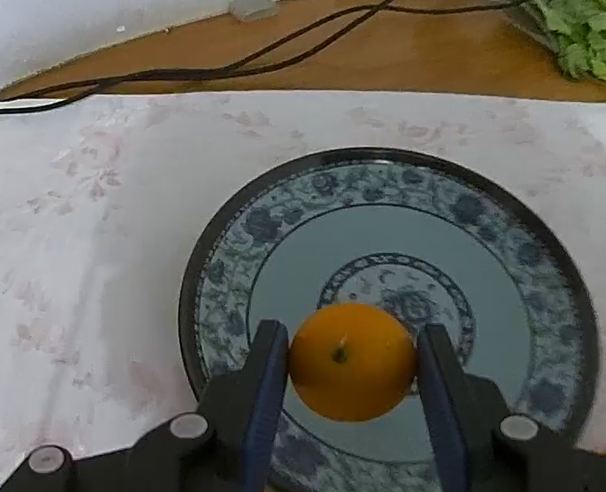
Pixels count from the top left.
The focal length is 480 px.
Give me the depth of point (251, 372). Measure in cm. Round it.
around 10 centimeters
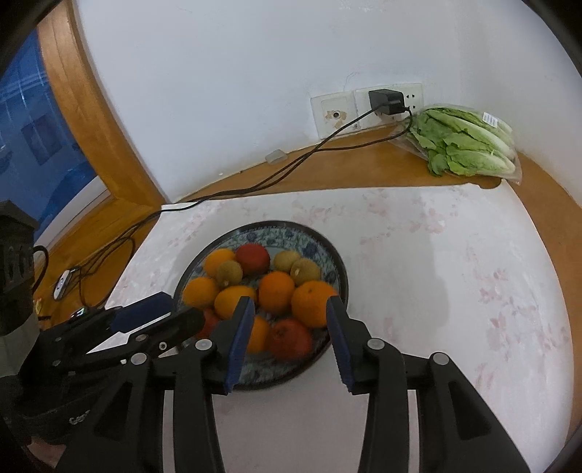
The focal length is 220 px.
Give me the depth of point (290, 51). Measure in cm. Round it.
around 27 centimeters
